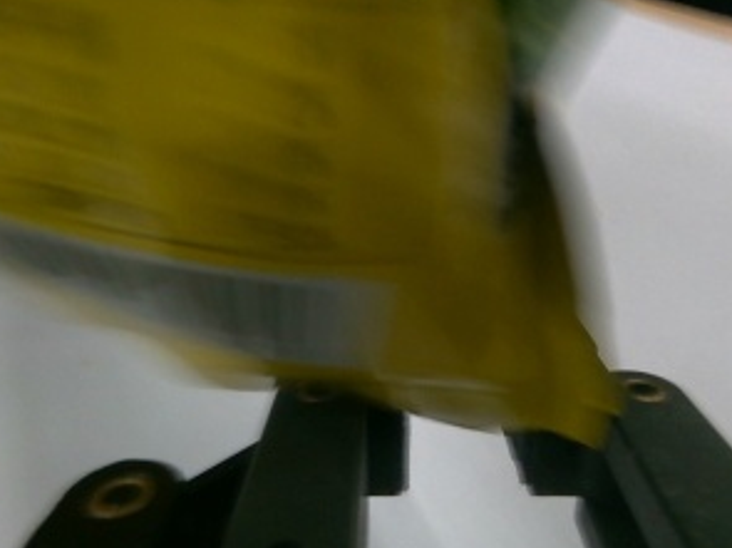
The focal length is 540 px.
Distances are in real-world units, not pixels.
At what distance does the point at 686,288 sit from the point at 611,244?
3.4 centimetres

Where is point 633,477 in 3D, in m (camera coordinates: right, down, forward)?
(0.031, 0.023, 0.059)

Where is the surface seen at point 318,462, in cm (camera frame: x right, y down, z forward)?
(-0.5, 2.2, 6.3)

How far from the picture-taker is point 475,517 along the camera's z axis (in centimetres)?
14.7

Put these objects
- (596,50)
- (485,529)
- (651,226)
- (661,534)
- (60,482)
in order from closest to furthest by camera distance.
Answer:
(661,534) < (485,529) < (60,482) < (651,226) < (596,50)

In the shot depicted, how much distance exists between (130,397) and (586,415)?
0.558ft

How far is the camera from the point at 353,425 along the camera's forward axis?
7.0cm

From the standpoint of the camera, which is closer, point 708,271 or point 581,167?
point 708,271

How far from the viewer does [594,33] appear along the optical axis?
1.238 ft

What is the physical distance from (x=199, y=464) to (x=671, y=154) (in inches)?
9.92

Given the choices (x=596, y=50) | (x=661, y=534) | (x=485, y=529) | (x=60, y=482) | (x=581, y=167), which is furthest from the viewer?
(x=596, y=50)

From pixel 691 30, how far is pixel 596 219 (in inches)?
9.30

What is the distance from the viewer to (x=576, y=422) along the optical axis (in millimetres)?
67

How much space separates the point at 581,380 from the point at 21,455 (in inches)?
7.41

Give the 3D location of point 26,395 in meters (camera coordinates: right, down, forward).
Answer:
(-0.122, 0.044, 0.202)

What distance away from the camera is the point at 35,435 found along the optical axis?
188 millimetres

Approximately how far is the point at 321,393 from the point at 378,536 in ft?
0.299

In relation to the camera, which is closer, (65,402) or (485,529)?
(485,529)

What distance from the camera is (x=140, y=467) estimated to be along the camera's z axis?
6.7 centimetres

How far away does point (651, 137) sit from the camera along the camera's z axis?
10.70 inches

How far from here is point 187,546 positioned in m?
0.062

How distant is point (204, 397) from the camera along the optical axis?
190 mm

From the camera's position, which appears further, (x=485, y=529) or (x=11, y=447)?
(x=11, y=447)
